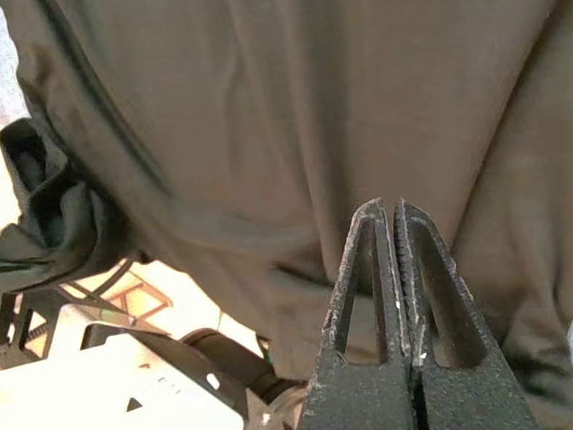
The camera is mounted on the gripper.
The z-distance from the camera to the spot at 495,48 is 5.8 in.
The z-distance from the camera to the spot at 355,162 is 8.0 in.
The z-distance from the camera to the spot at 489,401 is 2.7 in.
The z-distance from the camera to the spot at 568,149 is 5.6 in.
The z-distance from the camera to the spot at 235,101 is 9.5 in.
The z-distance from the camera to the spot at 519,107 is 5.9 in.
